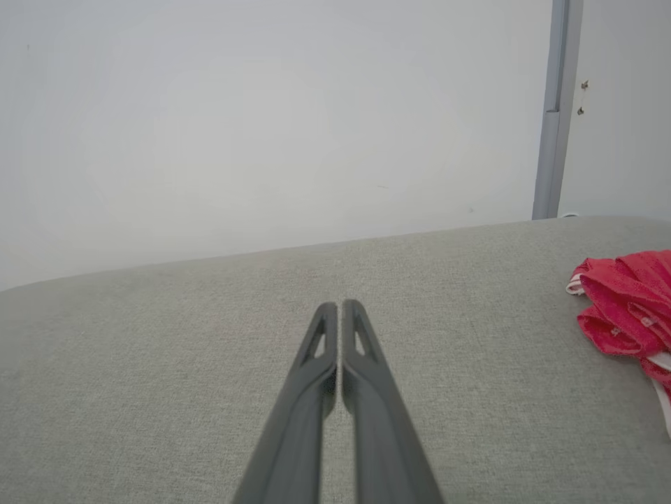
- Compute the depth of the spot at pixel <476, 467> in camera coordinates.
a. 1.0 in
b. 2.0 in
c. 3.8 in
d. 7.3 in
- d
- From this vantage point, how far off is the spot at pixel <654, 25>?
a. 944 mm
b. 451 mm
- b
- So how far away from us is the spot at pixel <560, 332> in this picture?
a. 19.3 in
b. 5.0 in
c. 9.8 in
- c
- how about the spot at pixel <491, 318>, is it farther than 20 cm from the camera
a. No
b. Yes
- b
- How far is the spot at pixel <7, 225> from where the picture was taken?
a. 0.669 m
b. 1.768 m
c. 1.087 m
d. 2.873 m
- a
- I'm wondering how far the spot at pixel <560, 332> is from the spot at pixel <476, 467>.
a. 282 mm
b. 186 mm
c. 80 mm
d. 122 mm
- d
